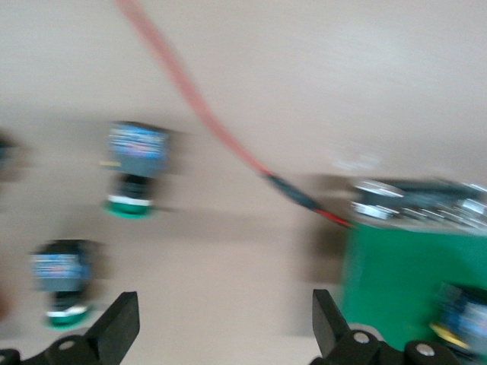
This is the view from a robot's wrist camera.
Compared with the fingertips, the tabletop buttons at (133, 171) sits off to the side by 8.1 centimeters left.
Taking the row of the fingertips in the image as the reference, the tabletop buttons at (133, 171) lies above it.
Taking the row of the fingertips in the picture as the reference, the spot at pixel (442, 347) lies below it.
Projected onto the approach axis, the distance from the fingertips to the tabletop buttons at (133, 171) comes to 8.2 centimeters.
